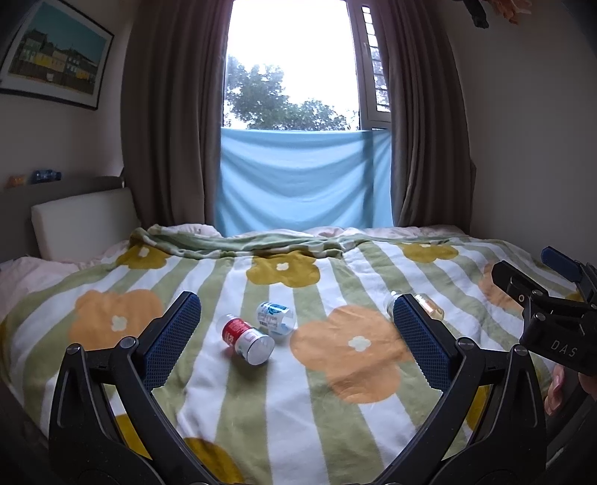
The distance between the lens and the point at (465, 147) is 1.107 metres.
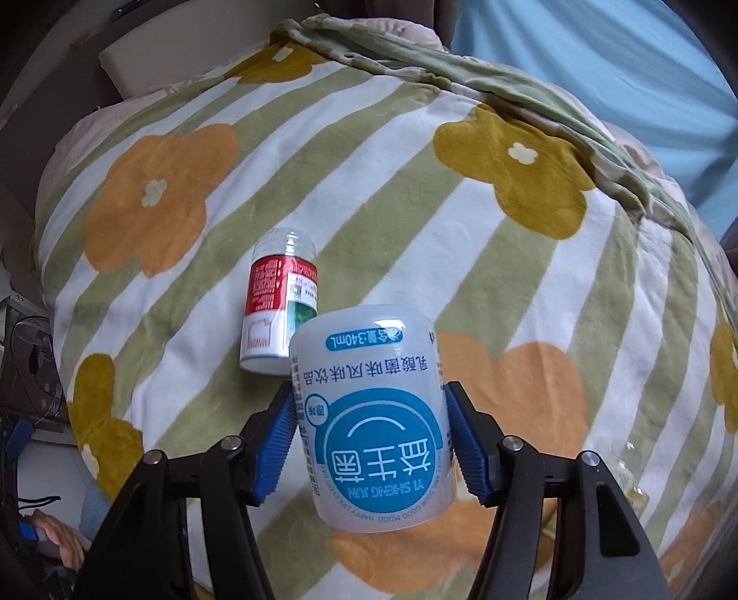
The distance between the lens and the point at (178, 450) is 0.212 metres.
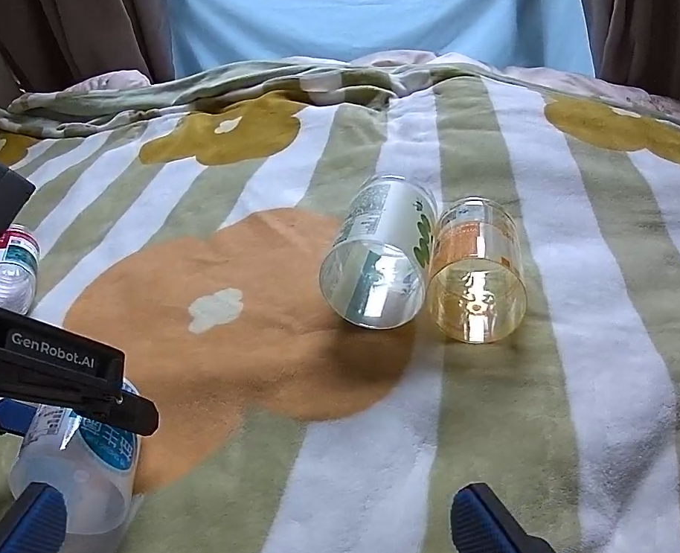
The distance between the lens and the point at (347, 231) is 0.266 metres.
